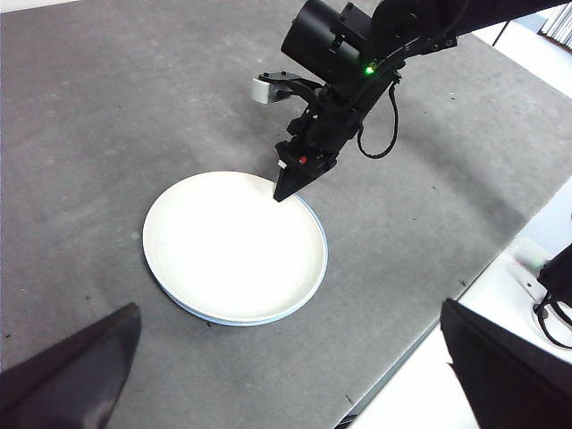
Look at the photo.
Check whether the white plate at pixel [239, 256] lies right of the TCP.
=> Nope
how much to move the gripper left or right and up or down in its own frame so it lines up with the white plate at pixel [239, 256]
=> Left by 0.063 m, down by 0.138 m
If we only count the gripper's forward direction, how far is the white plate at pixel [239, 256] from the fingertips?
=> 0.315 m
